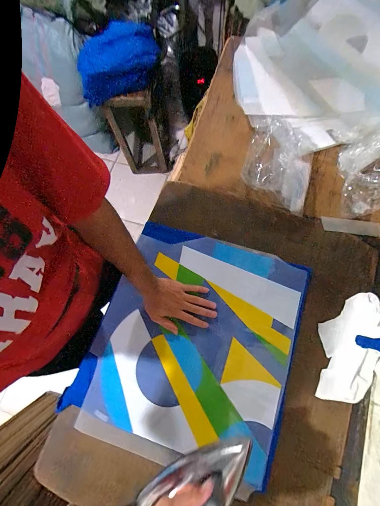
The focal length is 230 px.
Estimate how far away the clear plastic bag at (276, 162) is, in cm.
66.0
